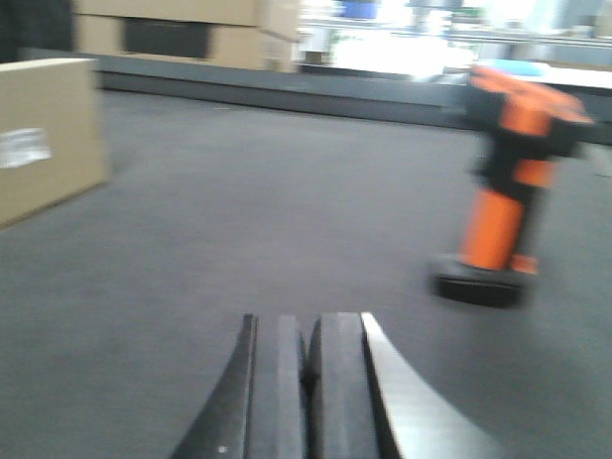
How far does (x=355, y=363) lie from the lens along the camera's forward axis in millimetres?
99

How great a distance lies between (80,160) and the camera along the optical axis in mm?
581

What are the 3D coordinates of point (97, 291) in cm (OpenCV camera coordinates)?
(-16.7, 5.0, 39.7)

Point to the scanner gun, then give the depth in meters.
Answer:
(509, 191), 0.353 meters

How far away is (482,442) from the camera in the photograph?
7.6cm

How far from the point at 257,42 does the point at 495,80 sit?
903 mm

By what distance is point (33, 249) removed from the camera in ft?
1.50

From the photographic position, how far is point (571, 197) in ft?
2.12

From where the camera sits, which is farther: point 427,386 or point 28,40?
point 28,40

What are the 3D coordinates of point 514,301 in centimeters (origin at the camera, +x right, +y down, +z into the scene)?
(16.5, 5.7, 39.6)

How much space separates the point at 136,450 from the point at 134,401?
0.117ft

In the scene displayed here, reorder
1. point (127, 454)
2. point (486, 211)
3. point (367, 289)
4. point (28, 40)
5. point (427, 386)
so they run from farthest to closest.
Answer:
point (28, 40)
point (367, 289)
point (486, 211)
point (127, 454)
point (427, 386)

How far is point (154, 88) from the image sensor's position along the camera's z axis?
1.10m

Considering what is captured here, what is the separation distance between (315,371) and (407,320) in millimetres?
296

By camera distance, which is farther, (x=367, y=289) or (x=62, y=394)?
(x=367, y=289)

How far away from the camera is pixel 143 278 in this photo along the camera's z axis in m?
0.42

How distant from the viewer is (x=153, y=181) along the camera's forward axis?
629mm

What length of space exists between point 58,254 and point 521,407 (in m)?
0.39
